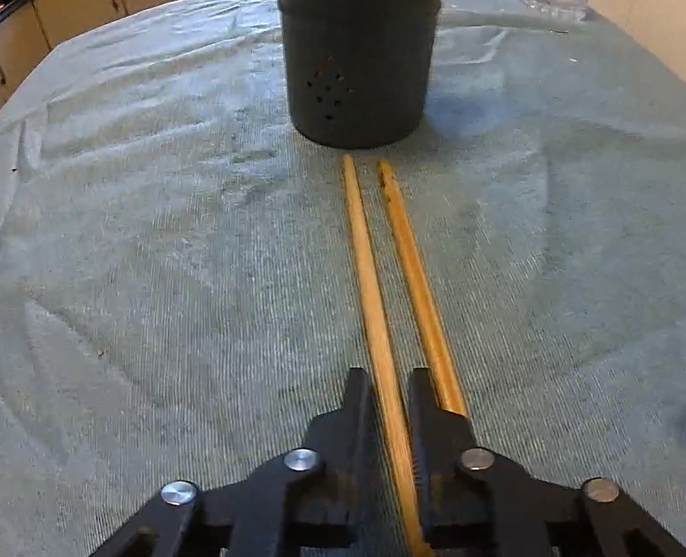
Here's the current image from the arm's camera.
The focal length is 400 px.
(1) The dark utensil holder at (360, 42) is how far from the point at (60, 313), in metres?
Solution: 0.178
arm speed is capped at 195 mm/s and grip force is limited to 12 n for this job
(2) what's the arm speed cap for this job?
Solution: the arm speed is capped at 195 mm/s.
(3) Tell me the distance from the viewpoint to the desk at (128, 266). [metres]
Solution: 0.165
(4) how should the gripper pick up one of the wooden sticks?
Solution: pinch it gently across its thin width
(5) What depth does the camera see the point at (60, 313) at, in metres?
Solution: 0.153
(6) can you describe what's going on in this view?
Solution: a black gripper is reaching over a surface covered with a wrinkled blue-grey cloth, with its jaws around one of two thin wooden sticks. a dark container with small holes in its side stands just past the far ends of the sticks. there's a bit of wooden cabinet in the top left corner and something clear near the top right edge.
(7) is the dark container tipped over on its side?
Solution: no, it's upright
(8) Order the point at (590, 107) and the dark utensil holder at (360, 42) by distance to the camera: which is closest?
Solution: dark utensil holder at (360, 42)
